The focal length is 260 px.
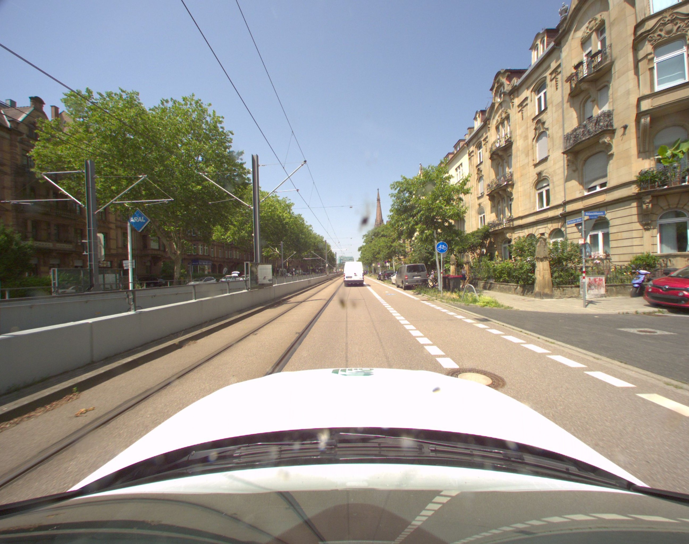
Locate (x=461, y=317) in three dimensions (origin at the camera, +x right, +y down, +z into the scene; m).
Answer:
(3.66, 1.54, 8.46)

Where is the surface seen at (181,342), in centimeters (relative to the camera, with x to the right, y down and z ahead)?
(-365, 154, 559)

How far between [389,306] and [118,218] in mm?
35786

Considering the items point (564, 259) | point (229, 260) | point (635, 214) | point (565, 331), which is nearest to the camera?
point (565, 331)

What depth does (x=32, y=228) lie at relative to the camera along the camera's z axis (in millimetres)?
25055

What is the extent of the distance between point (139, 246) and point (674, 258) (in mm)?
53909

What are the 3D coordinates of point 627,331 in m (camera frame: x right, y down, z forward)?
(6.63, 1.43, 6.14)

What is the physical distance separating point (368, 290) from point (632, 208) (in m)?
15.7

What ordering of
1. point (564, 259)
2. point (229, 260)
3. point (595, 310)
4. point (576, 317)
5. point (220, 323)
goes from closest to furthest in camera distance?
point (220, 323) → point (576, 317) → point (595, 310) → point (564, 259) → point (229, 260)

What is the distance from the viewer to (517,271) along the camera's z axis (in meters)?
13.2

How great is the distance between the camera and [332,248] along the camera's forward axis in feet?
152

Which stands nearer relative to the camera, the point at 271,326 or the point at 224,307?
the point at 271,326

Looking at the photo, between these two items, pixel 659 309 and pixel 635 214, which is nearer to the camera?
pixel 659 309

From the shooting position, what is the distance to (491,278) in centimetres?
1623

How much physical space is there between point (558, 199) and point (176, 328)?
22727mm

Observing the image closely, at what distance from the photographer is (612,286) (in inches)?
454

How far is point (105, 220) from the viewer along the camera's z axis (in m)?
34.0

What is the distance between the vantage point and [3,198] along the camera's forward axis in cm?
2394

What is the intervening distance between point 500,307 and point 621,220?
992 cm

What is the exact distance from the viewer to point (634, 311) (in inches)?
334

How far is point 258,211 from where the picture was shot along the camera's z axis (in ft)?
40.4

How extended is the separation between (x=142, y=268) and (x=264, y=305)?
39.2 m

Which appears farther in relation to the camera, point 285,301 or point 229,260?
point 229,260
